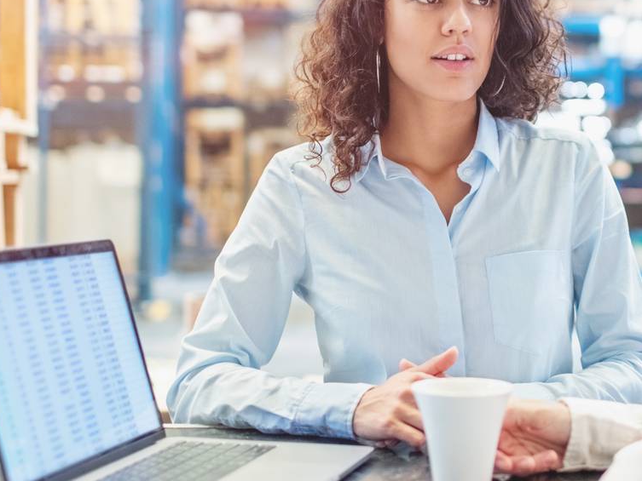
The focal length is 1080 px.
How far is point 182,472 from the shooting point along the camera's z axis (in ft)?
3.83

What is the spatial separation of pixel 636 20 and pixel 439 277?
4.98 meters

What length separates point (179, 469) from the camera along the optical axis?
1183 millimetres

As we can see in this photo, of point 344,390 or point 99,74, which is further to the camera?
point 99,74

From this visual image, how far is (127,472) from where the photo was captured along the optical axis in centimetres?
117

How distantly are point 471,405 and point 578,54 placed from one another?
607cm

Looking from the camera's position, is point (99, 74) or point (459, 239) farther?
point (99, 74)

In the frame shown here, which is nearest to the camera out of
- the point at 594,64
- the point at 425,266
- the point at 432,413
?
the point at 432,413

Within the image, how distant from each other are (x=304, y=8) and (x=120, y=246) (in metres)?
2.06

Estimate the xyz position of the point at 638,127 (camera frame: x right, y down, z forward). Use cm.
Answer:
(199, -71, 658)

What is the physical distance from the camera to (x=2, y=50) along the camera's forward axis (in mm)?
3357

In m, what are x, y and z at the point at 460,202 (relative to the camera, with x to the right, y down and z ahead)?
(0.23, -0.06, 1.79)

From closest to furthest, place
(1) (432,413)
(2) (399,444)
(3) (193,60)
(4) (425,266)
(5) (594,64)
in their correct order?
1. (1) (432,413)
2. (2) (399,444)
3. (4) (425,266)
4. (5) (594,64)
5. (3) (193,60)

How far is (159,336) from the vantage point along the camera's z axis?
5.95 meters

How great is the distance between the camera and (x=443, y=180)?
73.0 inches

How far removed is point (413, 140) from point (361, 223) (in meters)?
0.23

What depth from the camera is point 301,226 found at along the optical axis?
5.78ft

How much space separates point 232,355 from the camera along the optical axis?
1629 mm

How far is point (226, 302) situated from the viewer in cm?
167

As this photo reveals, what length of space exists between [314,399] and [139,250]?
5.74 metres

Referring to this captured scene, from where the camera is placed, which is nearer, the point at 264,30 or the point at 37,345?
the point at 37,345

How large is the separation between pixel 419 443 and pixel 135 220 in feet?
20.8

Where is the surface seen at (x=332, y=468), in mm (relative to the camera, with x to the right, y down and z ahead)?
(13, 241, 1163)
